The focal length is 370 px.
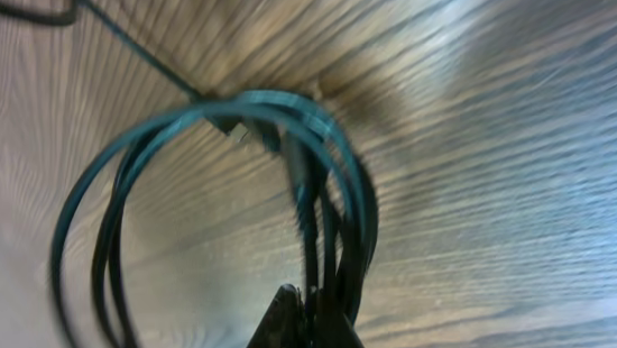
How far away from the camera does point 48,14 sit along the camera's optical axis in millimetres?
235

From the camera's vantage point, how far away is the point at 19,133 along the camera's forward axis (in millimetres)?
370

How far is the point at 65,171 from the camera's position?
35.4 centimetres

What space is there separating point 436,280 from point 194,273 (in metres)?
0.21

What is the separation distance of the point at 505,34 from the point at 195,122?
0.16m

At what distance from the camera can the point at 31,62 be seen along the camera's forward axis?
0.28 meters

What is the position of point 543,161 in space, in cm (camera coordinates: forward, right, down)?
(12.1, 7.9, -0.4)

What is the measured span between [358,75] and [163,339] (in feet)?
1.48

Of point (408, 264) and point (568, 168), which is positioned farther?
point (408, 264)

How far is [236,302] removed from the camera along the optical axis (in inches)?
11.71

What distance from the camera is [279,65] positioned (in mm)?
159

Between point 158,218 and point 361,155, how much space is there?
0.666ft

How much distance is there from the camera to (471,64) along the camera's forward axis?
4.63 inches

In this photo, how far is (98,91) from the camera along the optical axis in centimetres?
24.9

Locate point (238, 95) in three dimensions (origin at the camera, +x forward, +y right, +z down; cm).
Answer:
(18.0, -3.5, -3.9)

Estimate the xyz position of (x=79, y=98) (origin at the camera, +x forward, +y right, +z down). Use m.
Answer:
(0.268, -0.169, -0.056)

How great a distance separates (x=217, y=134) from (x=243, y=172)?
26mm

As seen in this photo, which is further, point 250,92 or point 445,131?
point 250,92

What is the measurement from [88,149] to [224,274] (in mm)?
156

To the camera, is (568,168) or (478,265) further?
(478,265)

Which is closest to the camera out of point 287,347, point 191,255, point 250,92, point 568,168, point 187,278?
point 287,347

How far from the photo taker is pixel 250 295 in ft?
0.91

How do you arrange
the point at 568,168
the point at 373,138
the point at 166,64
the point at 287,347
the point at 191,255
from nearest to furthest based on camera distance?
1. the point at 287,347
2. the point at 568,168
3. the point at 373,138
4. the point at 166,64
5. the point at 191,255
